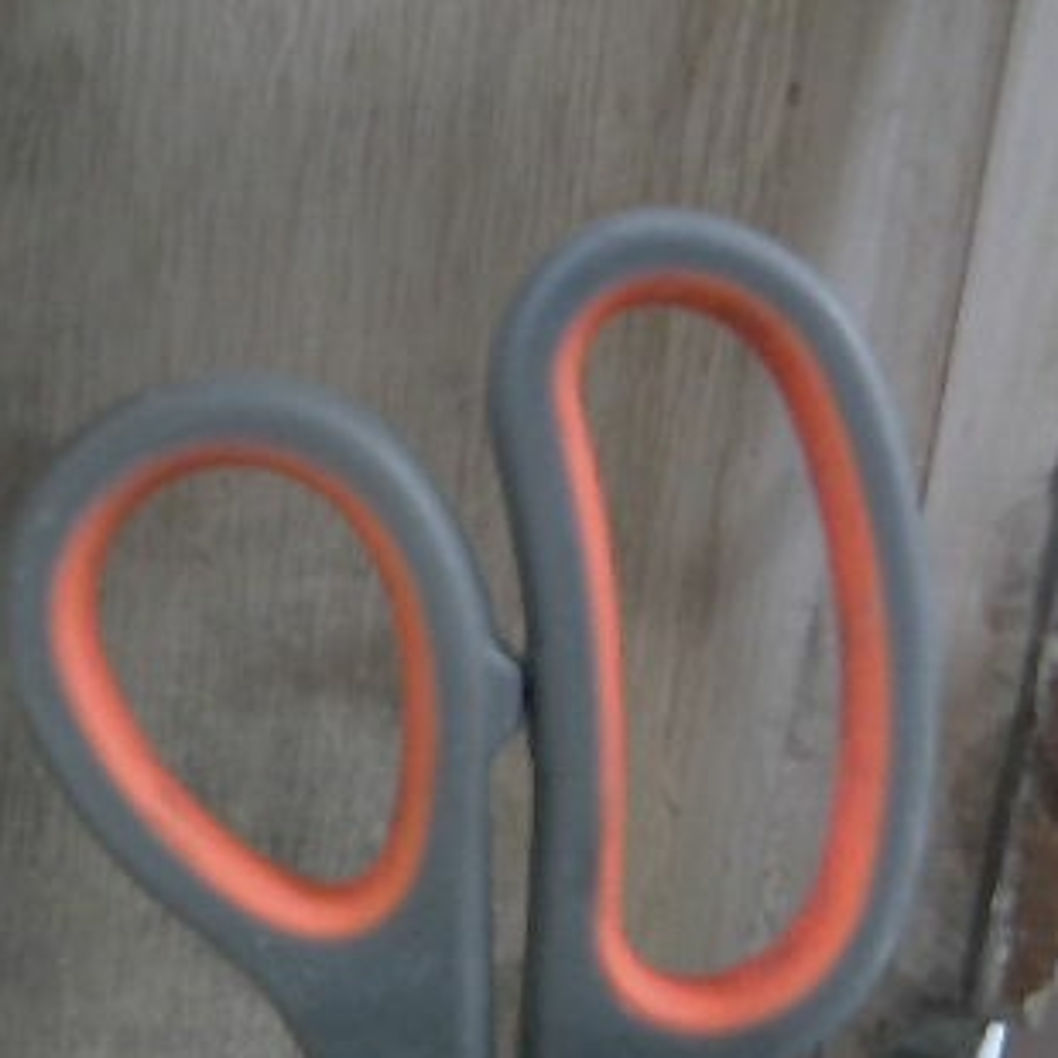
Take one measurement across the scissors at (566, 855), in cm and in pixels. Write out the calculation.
Physical size: about 6.5 cm
Endpoints: (267, 996), (931, 685)
Apparent size = sqrt((931 - 267)^2 + (996 - 685)^2) = 733 px
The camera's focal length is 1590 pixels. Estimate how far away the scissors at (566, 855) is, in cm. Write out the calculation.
Distance = focal length * physical size / apparent size = 1590 * 6.5 / 733 = 14.1 cm
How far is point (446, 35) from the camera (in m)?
0.188
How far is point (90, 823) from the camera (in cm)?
14.2
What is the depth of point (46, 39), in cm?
18.5
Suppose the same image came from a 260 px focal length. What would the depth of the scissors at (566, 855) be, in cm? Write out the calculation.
Distance = focal length * physical size / apparent size = 260 * 6.5 / 733 = 2.3 cm
